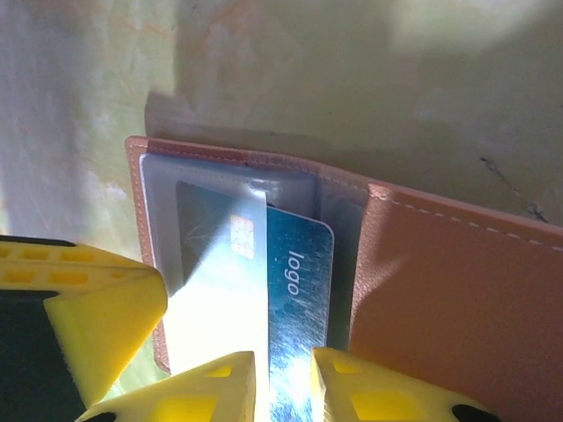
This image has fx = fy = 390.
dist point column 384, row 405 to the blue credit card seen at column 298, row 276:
34 millimeters
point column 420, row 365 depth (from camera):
82 millimeters
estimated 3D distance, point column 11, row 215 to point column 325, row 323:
289 millimeters
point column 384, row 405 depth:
71 millimeters
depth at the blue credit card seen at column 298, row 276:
93 millimeters
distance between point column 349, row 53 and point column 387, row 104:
14 millimeters
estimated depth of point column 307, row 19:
90 millimeters
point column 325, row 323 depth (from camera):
94 millimeters
